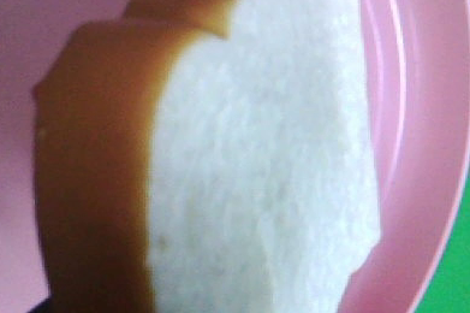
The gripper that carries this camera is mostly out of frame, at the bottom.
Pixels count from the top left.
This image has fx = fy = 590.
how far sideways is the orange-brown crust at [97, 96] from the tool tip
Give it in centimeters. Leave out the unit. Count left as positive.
2.7

